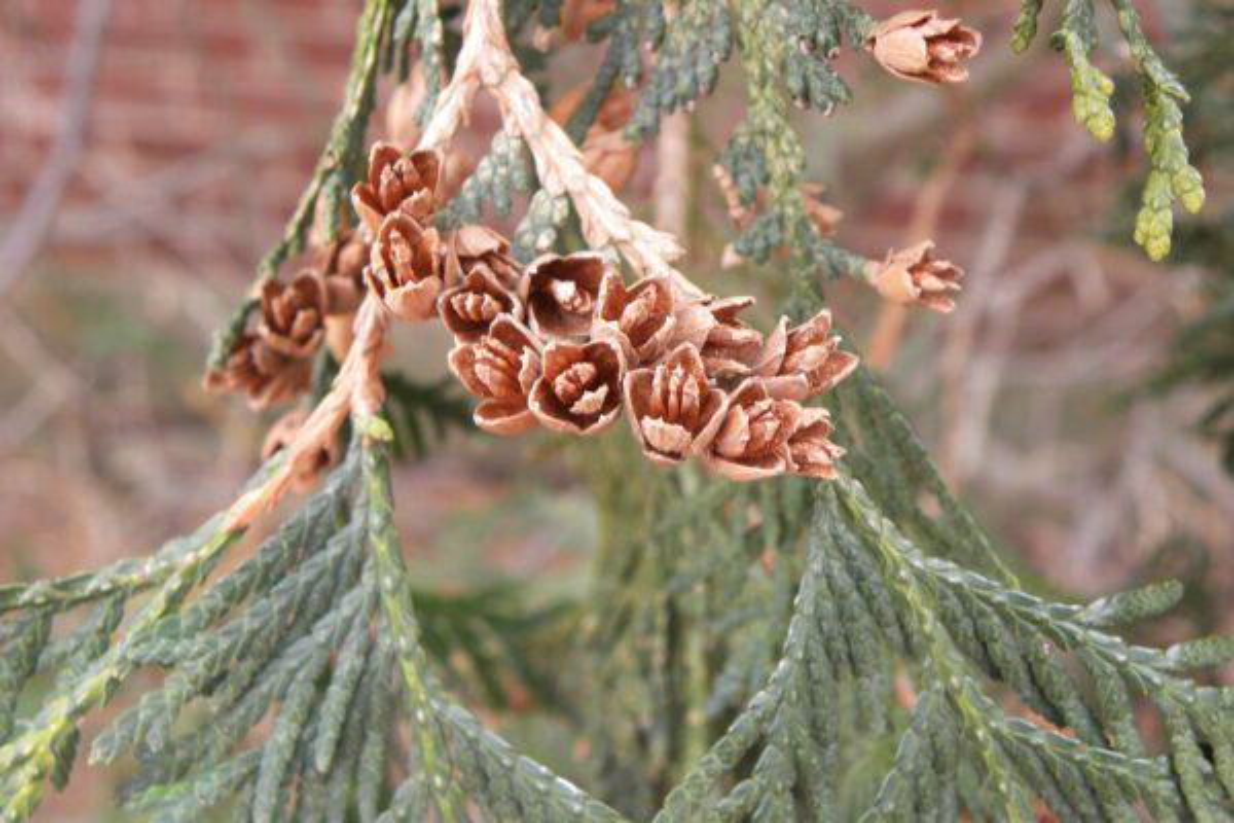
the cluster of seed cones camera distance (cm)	17.3
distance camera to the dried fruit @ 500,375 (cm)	16.9
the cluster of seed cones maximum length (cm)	4.8
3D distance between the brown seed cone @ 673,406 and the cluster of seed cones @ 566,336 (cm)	1.4
